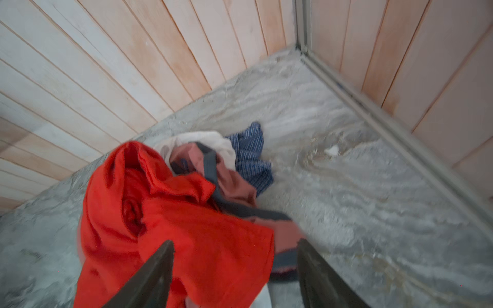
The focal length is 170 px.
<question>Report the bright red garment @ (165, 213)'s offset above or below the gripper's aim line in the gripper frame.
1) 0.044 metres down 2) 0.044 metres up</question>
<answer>1</answer>
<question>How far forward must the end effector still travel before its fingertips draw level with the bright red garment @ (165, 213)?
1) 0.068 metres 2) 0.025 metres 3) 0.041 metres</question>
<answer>1</answer>
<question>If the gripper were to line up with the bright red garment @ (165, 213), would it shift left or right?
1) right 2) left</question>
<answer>2</answer>
